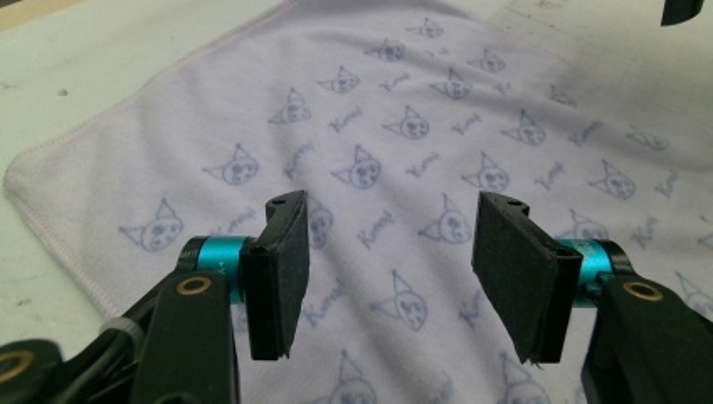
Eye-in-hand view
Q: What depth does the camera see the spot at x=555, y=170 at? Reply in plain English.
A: About 22.9 centimetres.
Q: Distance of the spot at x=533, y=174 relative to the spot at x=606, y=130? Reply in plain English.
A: Just about 7.9 centimetres.
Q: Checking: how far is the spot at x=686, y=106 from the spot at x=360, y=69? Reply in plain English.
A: ~25.0 centimetres
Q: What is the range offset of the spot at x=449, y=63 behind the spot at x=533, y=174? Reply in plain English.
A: 5.4 centimetres farther.
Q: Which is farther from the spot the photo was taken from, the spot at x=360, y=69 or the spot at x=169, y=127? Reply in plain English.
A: The more distant is the spot at x=360, y=69.
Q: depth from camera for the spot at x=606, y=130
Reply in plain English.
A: Its depth is about 25.4 centimetres.
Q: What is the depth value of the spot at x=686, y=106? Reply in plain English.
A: Close to 27.6 centimetres.
